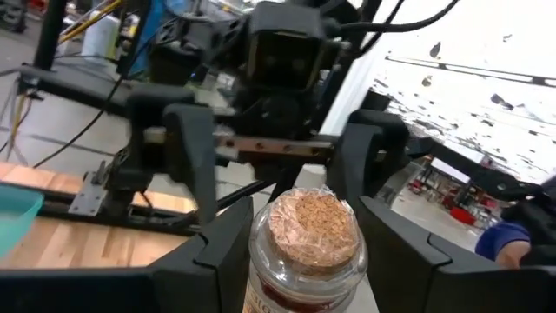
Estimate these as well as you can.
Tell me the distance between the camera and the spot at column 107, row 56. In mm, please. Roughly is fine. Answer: 1181 millimeters.
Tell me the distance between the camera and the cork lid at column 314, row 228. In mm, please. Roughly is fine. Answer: 84 millimeters.
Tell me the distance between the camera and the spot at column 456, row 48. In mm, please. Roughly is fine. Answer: 3803 millimeters.
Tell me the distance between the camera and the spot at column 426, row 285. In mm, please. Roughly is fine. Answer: 62 millimeters.
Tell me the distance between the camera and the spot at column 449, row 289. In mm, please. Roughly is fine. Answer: 54 millimeters.
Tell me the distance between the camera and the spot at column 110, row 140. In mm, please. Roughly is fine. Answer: 2786 millimeters.
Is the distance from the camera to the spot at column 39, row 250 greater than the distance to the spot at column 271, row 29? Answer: Yep.
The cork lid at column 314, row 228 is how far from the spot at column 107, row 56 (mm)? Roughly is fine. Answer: 1402 millimeters.
